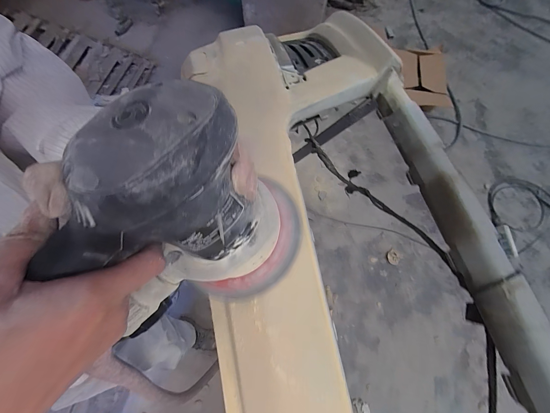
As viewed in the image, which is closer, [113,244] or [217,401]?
[113,244]

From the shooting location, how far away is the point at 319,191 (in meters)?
1.456

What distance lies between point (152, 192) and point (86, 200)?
0.031 metres

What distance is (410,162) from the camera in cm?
34.1

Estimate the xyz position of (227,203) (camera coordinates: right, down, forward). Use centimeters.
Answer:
(-3.4, -0.2, 17.4)

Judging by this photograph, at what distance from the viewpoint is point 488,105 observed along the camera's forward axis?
5.307 feet

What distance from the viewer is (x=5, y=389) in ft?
0.403

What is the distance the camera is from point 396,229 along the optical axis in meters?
1.388

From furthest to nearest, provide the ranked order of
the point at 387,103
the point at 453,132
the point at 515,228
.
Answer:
the point at 453,132, the point at 515,228, the point at 387,103

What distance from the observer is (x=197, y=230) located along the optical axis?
0.557 ft

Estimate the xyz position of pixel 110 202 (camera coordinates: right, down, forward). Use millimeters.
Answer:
(-80, -2, 119)

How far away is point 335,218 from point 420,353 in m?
0.779

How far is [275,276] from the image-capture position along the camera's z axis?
246 millimetres

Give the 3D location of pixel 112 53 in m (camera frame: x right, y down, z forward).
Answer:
(-1.081, -1.017, 1.617)

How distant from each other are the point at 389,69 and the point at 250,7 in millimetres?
1515

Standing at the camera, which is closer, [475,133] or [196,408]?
[196,408]

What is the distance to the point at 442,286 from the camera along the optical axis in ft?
4.215

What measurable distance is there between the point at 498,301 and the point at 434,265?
49.80 inches

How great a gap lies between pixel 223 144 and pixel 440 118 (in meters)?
1.798

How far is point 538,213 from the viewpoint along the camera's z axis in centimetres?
137.8

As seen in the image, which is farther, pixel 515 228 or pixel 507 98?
pixel 507 98

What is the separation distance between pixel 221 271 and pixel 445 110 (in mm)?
1746

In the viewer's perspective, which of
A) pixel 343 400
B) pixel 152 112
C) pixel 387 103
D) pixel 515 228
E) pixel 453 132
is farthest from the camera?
pixel 453 132
